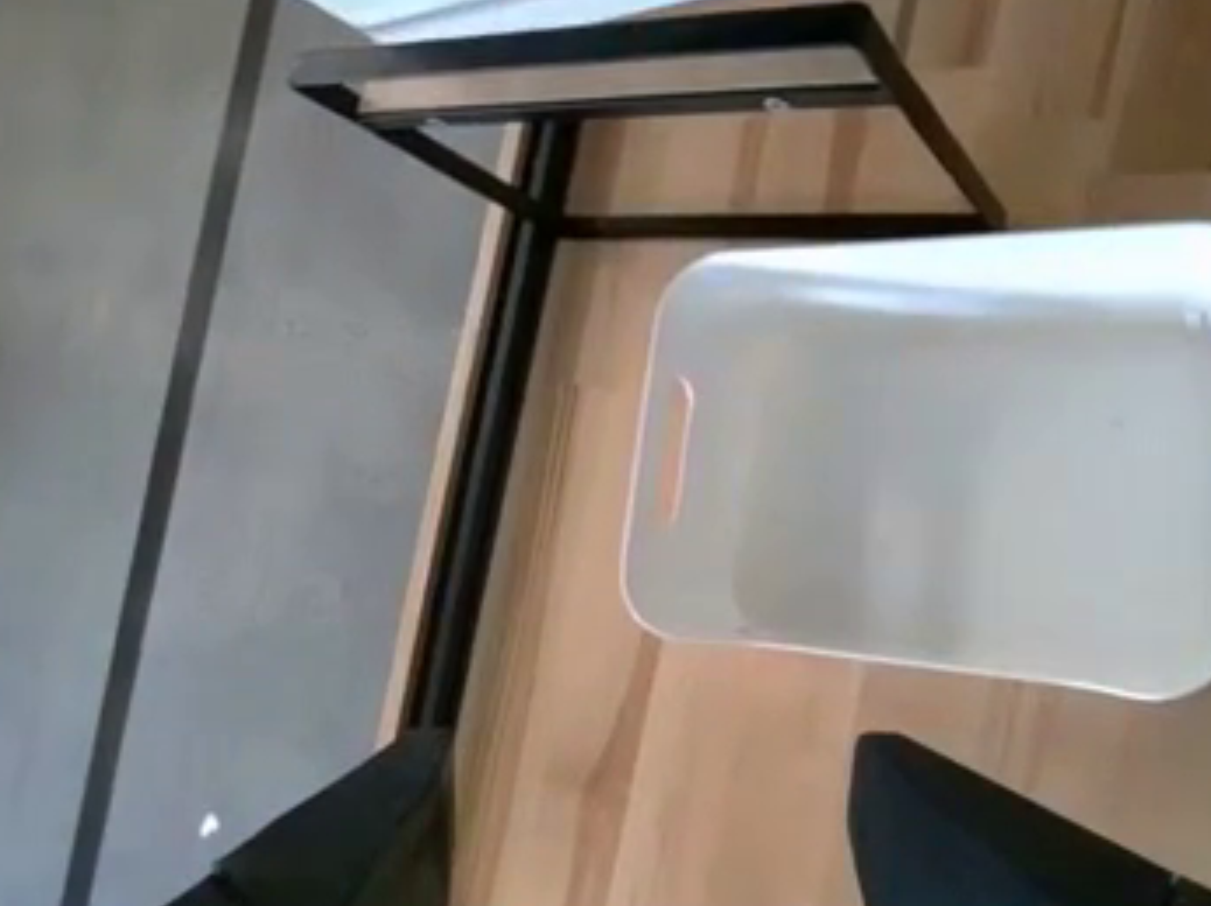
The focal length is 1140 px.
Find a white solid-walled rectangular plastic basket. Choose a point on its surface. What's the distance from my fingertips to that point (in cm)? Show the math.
Where the fingertips would meet: pixel (677, 788), depth ≈ 11.0 cm
White solid-walled rectangular plastic basket: pixel (950, 453), depth ≈ 43.1 cm
Ahead = object depth − fingertip depth = 43.1 − 11.0 = 32.1 cm
Right of the fingertips ≈ 13.4 cm
Down from the fingertips ≈ -7.1 cm
Total distance = √(ahead² + right² + down²) = √(32.1² + 13.4² + (-7.1)²) = 35.5 cm
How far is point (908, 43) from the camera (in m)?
0.46
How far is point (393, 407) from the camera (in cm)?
177.2
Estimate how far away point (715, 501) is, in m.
0.48
